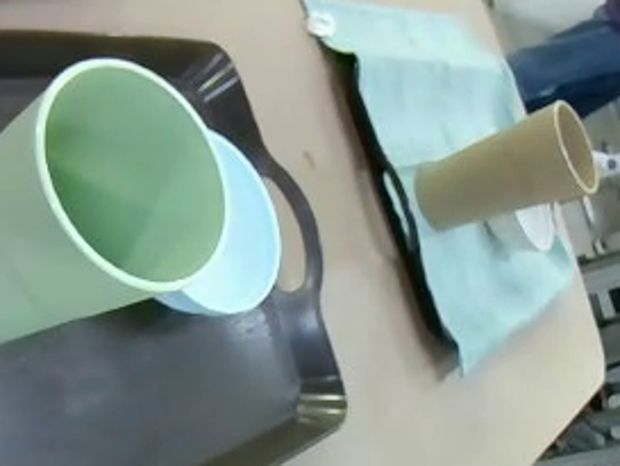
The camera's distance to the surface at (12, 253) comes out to 26.9 centimeters.
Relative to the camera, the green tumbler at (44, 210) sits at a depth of 25.1 centimeters.
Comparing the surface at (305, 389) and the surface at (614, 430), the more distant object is the surface at (614, 430).
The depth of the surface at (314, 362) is 57.1 centimeters.
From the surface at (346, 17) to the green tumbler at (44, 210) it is 59.7 centimeters.
